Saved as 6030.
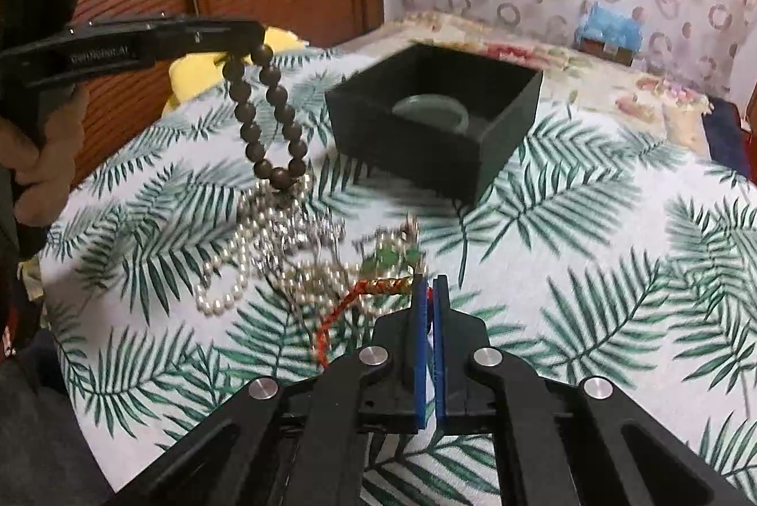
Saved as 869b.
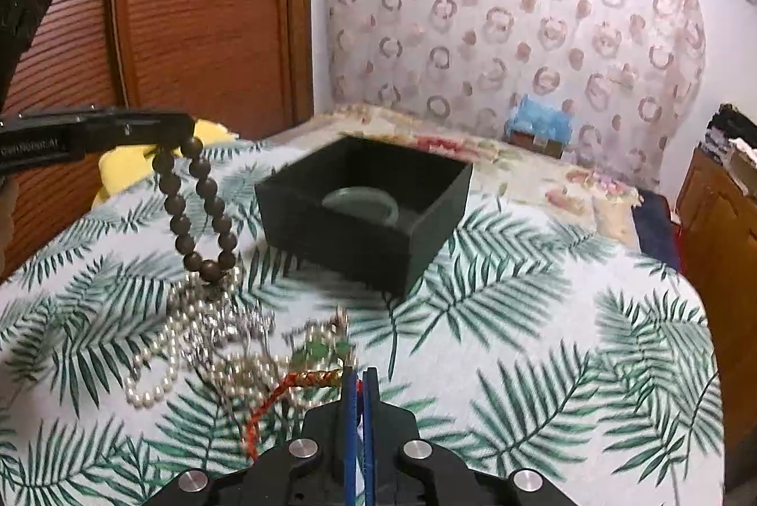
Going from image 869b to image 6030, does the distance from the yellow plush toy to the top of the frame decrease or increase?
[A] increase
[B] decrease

[B] decrease

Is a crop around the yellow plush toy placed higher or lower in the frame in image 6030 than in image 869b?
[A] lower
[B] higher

[B] higher

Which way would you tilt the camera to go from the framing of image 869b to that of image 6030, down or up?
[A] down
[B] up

[A] down

